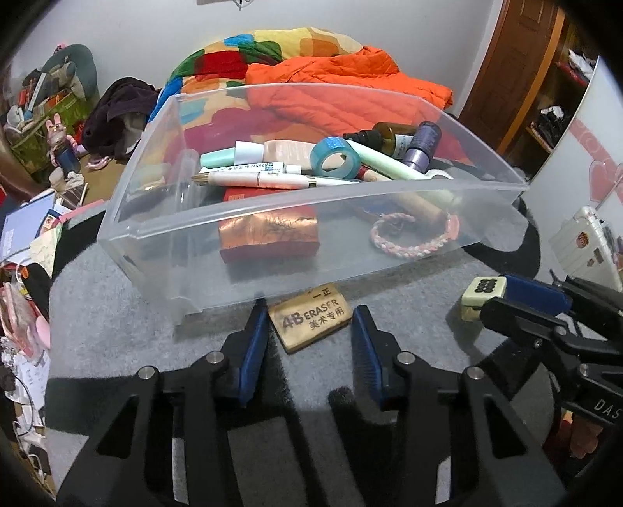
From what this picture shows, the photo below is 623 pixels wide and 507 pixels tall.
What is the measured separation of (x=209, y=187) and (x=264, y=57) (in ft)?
2.17

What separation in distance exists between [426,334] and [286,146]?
0.18 meters

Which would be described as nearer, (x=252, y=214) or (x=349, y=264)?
(x=252, y=214)

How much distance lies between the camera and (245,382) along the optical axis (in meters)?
0.07

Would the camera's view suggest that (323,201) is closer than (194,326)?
Yes

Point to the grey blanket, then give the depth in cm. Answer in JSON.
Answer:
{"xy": [117, 320], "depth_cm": 10.6}

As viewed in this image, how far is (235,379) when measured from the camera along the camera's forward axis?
0.07 meters

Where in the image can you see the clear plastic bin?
(312, 191)

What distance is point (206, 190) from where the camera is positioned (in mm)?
178

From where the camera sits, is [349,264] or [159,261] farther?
[349,264]

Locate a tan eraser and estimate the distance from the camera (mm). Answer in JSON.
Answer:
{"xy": [312, 324], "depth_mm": 117}

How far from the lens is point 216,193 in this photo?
0.577 feet

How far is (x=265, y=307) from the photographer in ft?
0.39

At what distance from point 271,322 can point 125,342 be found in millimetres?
91

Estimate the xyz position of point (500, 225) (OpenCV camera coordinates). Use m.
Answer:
(0.209, -0.029, 0.204)

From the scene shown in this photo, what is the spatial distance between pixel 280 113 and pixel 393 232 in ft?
0.50

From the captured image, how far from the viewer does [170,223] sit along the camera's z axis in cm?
6.5

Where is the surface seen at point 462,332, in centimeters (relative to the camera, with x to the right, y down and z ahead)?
(9.9, 5.3, 12.8)

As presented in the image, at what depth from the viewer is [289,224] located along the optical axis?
8.4 centimetres

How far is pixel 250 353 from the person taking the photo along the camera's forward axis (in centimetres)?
8.2
